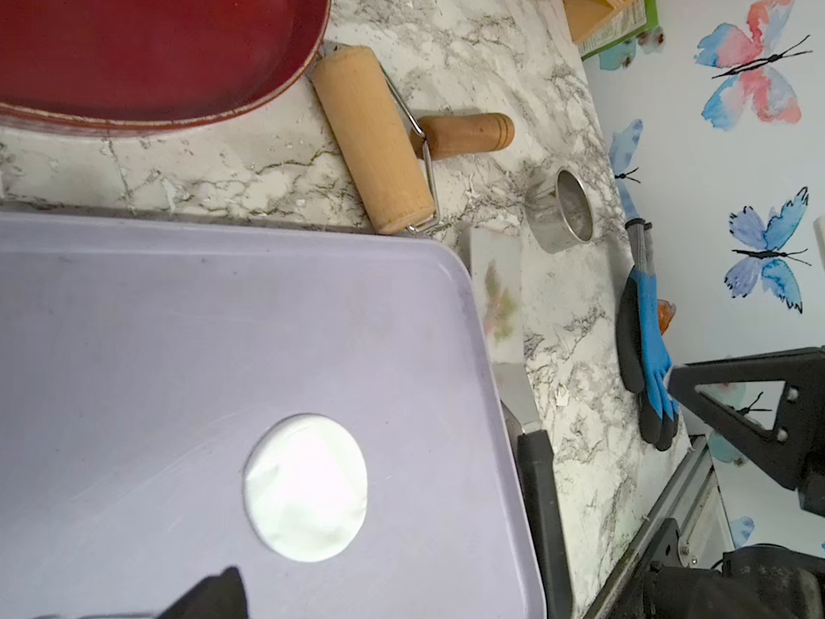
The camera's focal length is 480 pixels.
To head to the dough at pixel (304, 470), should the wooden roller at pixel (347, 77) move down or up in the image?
down
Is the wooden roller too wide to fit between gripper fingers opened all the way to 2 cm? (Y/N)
Y
